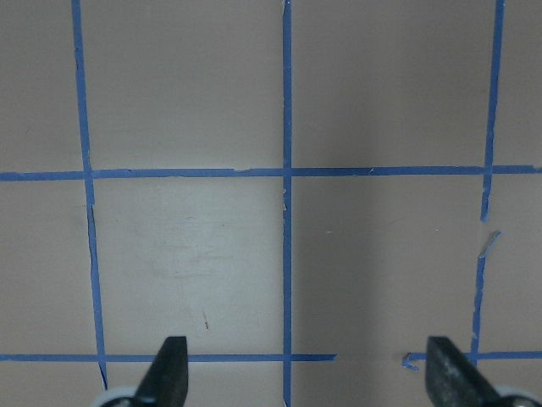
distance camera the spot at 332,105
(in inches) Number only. 18.2
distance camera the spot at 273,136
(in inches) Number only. 18.4
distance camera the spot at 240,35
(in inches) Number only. 17.8
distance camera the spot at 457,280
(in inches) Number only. 19.4
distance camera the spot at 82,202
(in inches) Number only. 18.9
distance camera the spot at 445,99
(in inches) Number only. 18.2
